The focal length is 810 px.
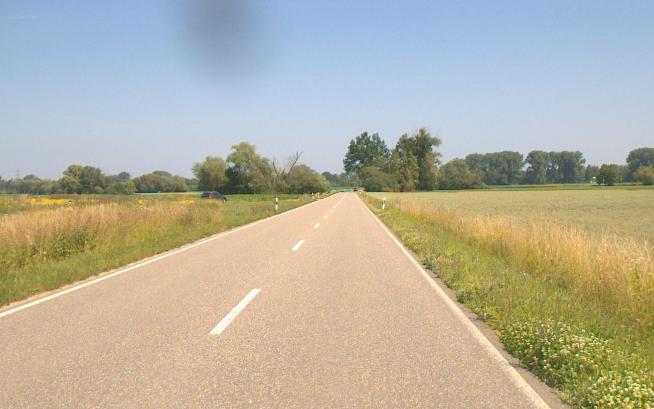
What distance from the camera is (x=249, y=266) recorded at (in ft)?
53.4

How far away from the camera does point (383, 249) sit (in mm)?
20739

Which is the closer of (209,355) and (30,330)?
(209,355)

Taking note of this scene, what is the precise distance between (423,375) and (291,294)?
17.7 feet

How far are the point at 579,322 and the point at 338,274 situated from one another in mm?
7516

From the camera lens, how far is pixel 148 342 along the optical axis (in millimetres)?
8218

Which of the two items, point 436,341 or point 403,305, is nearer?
point 436,341

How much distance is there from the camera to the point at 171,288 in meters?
12.8

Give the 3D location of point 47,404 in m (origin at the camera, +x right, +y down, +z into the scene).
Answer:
(-2.00, 1.36, 5.94)

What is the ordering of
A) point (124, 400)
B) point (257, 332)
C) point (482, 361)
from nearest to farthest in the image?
point (124, 400)
point (482, 361)
point (257, 332)

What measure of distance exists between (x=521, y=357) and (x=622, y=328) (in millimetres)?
1698

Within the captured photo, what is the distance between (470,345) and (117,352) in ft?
11.2

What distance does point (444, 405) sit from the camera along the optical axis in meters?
5.80

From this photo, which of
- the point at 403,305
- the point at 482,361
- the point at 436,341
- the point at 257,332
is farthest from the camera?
the point at 403,305

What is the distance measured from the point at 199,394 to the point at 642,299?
553cm

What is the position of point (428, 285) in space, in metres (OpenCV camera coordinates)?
(1.63, 1.24, 12.99)

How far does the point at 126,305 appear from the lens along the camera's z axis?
10902mm

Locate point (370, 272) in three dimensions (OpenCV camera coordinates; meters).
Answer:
(0.82, 1.21, 15.10)

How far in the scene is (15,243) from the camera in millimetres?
18267

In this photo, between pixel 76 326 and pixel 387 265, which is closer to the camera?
pixel 76 326

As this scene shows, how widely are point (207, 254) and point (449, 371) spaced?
13083mm

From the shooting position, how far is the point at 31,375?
22.2ft

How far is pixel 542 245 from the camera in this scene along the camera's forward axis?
1595 centimetres
